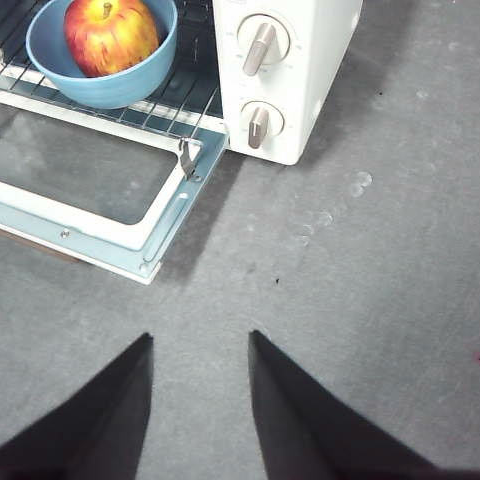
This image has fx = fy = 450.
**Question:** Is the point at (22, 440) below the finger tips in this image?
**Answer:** yes

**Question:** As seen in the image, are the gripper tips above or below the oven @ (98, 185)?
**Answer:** below

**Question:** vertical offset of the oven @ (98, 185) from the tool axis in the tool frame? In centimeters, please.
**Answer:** 4.1 down

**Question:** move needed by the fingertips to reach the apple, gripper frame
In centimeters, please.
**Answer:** 6.7 to the left / 9.2 up / 26.6 forward

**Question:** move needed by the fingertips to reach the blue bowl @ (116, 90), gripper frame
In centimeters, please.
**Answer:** 6.3 to the left / 5.3 up / 25.4 forward

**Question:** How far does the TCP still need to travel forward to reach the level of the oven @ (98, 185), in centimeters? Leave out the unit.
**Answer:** 33.6

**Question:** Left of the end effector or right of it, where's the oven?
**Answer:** left

